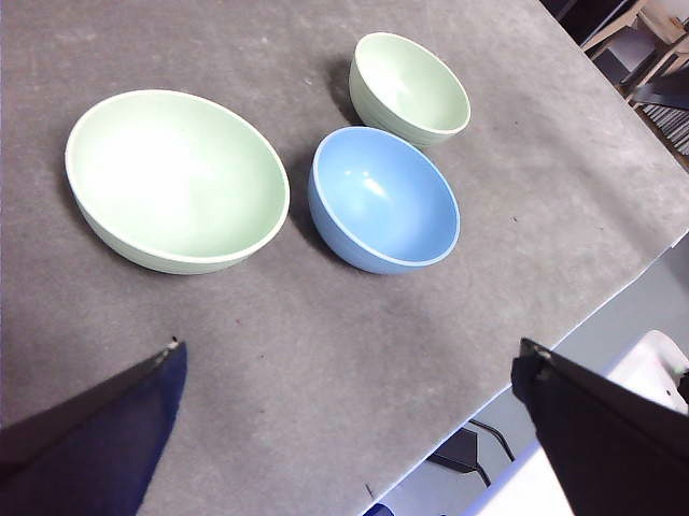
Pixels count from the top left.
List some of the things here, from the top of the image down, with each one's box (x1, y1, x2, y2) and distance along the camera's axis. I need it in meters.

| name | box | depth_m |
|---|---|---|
| light green bowl | [349, 32, 470, 146] | 0.566 |
| light green bowl | [66, 90, 290, 274] | 0.364 |
| blue bowl | [308, 127, 460, 274] | 0.451 |

